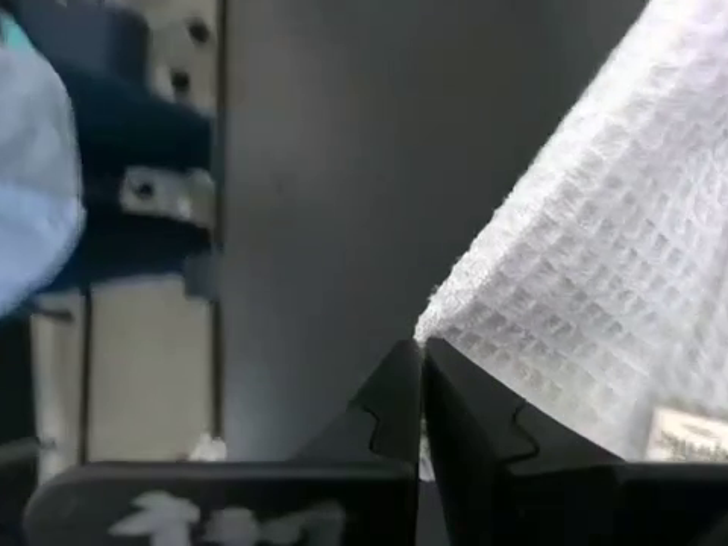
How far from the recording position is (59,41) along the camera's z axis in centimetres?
101.7

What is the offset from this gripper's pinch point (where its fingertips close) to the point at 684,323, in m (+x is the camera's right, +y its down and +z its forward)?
(0.088, -0.004, 0.042)

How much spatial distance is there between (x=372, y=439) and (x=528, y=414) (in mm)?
23

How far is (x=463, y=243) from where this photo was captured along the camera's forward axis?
0.194 m

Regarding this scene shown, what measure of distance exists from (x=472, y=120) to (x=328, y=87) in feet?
0.251

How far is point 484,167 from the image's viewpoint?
7.48 inches

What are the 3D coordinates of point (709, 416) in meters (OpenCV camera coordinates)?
(0.106, 0.044, 0.148)

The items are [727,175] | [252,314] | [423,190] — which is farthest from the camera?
[252,314]

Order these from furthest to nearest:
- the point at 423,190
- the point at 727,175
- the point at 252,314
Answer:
the point at 252,314 > the point at 423,190 > the point at 727,175

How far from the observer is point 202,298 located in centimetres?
27.7

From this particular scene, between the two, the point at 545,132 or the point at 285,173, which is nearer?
the point at 545,132

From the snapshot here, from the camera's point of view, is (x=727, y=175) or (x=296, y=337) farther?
(x=296, y=337)

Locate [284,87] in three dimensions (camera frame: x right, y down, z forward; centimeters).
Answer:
(-4.0, -9.3, 24.8)

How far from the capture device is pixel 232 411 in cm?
26.0

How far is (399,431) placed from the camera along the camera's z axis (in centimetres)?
6.4

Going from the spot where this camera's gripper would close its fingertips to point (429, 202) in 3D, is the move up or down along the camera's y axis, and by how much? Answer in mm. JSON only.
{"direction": "up", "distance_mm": 48}

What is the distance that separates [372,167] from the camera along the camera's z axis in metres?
0.217

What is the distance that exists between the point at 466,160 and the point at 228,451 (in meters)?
0.191

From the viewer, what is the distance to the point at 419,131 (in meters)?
0.206

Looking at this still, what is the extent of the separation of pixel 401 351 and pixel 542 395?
6.6 centimetres

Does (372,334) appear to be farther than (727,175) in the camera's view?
Yes

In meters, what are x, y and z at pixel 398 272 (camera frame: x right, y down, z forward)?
(0.015, 0.000, 0.209)

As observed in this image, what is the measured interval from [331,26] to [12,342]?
2.602 m

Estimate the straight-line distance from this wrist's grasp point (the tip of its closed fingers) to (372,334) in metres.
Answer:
0.107

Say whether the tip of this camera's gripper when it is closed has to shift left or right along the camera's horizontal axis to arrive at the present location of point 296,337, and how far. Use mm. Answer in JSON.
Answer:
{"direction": "left", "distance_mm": 45}

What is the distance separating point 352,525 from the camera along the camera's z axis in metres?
0.035

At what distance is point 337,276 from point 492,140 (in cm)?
8.9
